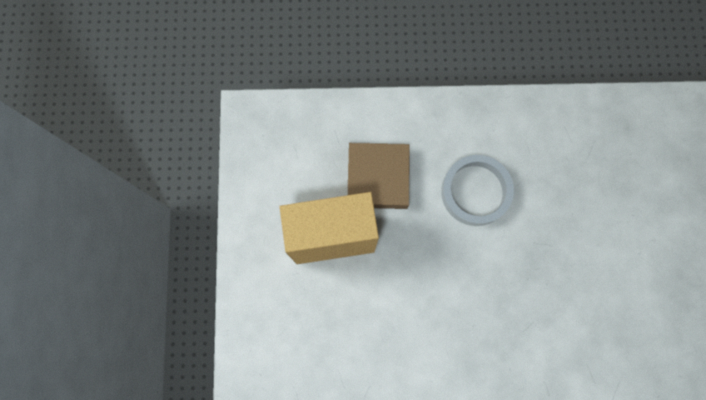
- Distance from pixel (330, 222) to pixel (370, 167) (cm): 15.7
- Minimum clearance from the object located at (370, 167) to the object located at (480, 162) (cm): 4.7
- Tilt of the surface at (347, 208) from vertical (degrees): 90
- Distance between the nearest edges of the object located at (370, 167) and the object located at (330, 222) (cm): 0.8
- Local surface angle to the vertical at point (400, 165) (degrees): 90
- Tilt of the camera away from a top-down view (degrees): 12
